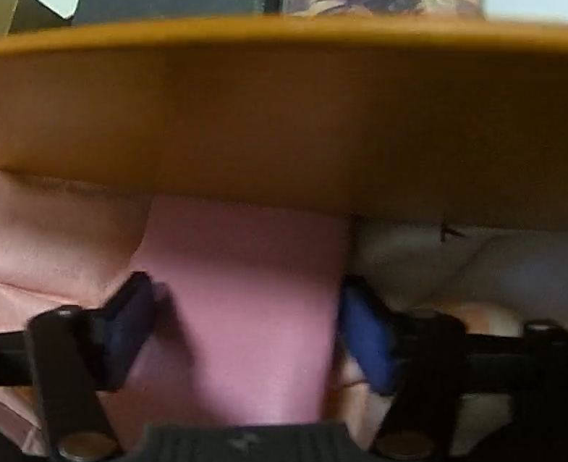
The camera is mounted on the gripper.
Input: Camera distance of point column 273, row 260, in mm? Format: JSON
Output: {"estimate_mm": 142}
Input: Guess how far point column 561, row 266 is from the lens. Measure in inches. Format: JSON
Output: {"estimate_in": 5.3}
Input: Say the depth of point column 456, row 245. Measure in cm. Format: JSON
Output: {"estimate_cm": 14.2}
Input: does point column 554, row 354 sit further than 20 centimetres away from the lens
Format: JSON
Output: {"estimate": false}
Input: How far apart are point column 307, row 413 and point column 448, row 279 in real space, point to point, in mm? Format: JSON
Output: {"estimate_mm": 53}
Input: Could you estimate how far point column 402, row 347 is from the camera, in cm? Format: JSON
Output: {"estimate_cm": 9.4}
